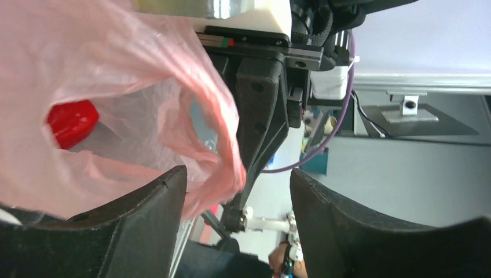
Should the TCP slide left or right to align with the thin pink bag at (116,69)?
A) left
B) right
A) left
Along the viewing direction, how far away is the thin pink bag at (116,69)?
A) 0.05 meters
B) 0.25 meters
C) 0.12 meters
C) 0.12 meters
